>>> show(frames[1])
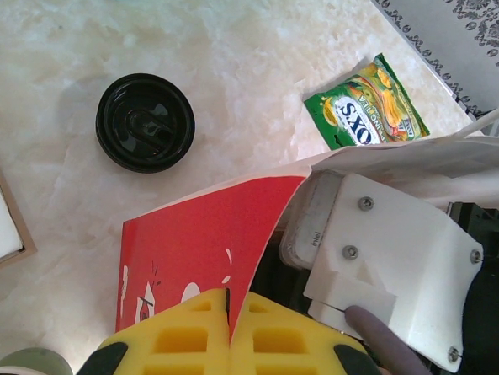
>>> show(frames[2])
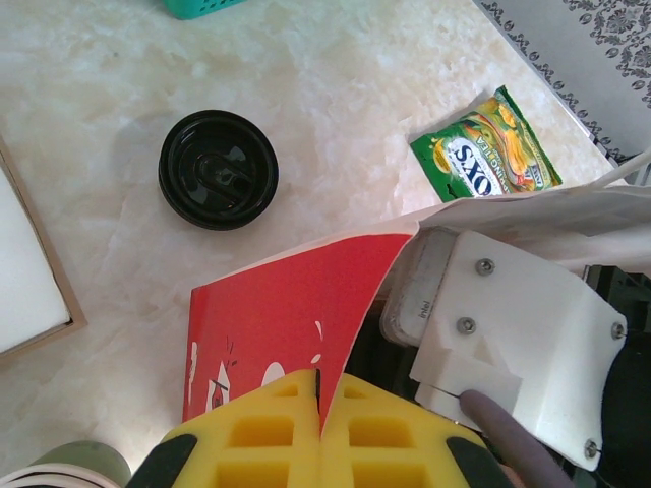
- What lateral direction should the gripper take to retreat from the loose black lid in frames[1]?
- Right
